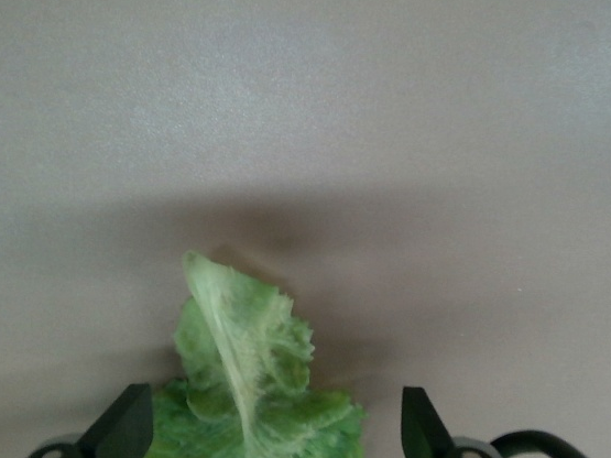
How far back from the lens is the surface at (498, 373)? Report lengths in mm.
Answer: 218
What's the distance to the surface at (336, 42) from the camera position? Report lengths in mm.
Answer: 183
The surface at (394, 323) is how far from the surface at (429, 121)? Report lengths in mm.
Answer: 96
Please report the distance between the lens and the surface at (429, 121). Report lengths in mm.
Answer: 193
Compare the depth of the surface at (394, 323) and the surface at (435, 445). Which is farther?
Answer: surface at (394, 323)
